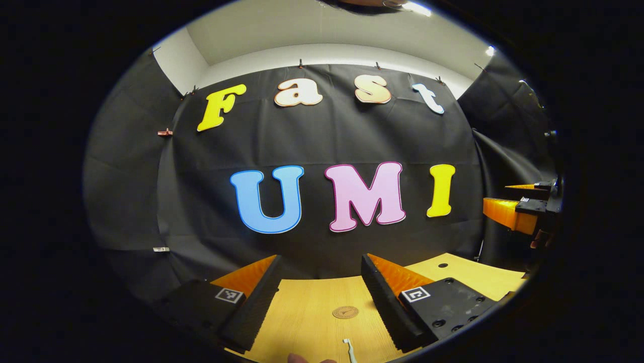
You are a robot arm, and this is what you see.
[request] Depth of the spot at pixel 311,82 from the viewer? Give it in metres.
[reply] approximately 0.705 metres
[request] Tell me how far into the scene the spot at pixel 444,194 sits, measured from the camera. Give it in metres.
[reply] approximately 0.671 metres
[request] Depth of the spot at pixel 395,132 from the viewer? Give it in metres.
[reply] approximately 0.683 metres
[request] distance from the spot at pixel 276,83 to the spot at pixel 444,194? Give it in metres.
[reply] approximately 1.138 metres
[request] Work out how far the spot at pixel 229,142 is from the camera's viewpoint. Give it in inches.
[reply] approximately 25.3 inches
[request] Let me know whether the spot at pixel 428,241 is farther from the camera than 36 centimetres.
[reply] yes
